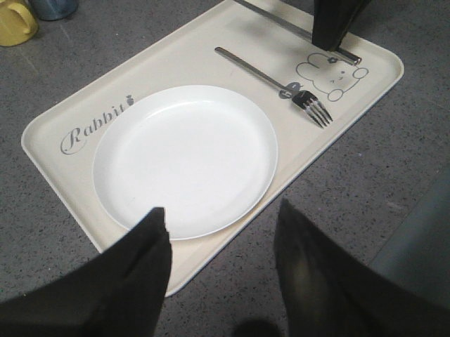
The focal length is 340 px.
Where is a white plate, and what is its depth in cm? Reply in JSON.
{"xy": [191, 151], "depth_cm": 36.4}
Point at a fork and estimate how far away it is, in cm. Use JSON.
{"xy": [304, 98], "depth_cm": 37.2}
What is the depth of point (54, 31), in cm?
52.9
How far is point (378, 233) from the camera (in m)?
0.298
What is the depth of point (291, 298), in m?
0.102
